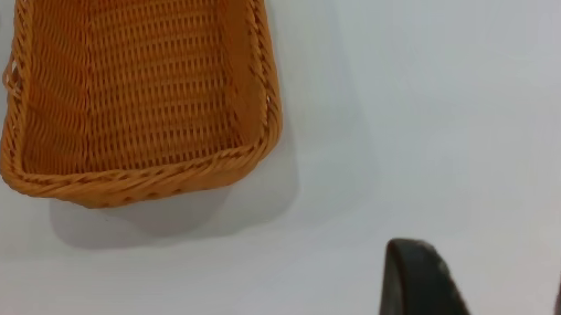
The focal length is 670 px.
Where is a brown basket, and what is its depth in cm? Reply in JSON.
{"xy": [140, 75], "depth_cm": 57.2}
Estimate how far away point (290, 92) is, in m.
0.543
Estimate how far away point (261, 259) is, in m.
0.478
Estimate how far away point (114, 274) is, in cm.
48.6
